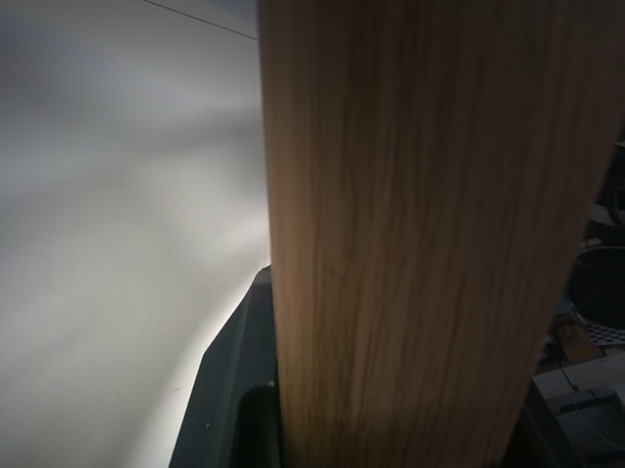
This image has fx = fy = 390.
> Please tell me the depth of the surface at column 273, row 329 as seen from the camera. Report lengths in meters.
~0.068 m
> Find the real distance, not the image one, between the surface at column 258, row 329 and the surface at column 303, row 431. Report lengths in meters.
~0.019 m
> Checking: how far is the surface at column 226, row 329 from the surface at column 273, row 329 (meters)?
~0.010 m
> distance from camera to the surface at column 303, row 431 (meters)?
~0.057 m
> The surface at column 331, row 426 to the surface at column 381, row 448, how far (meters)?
~0.008 m
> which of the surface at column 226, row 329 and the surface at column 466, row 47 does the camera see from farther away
The surface at column 226, row 329
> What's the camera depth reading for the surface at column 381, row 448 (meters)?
~0.056 m
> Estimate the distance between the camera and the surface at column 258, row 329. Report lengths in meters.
~0.068 m
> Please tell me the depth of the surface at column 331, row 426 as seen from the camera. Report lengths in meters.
~0.055 m
